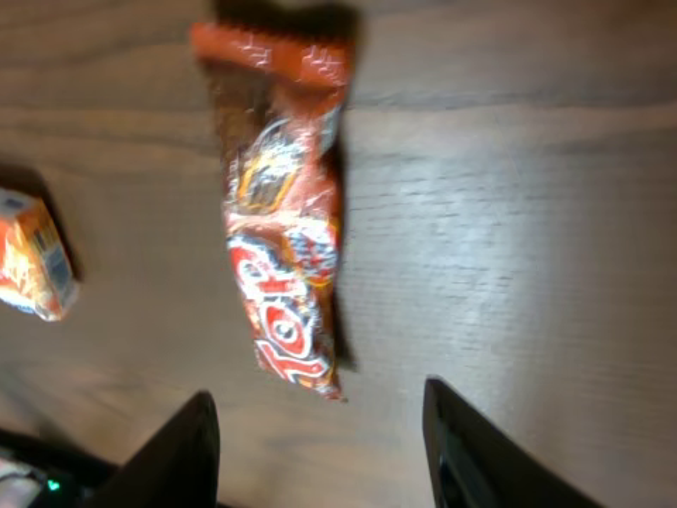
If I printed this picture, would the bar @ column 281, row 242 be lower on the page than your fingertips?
no

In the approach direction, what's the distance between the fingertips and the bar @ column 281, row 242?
0.086 m

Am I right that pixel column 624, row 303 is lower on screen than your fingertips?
no

